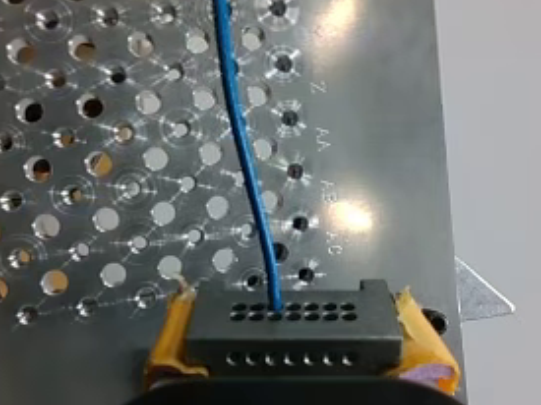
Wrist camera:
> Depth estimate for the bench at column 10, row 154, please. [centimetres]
Depth: 20.8 cm.
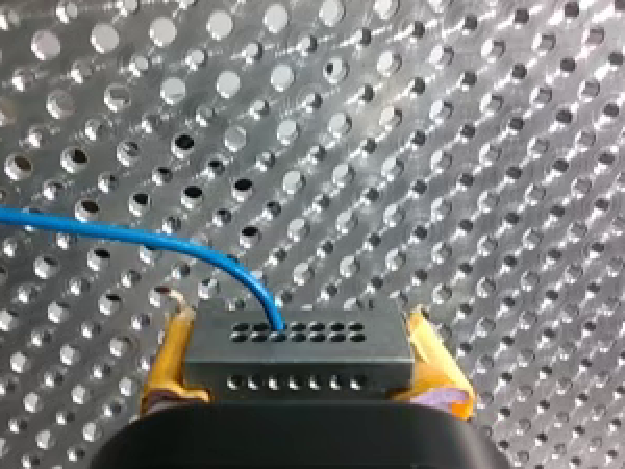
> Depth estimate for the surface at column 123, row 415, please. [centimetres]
Depth: 27.4 cm.
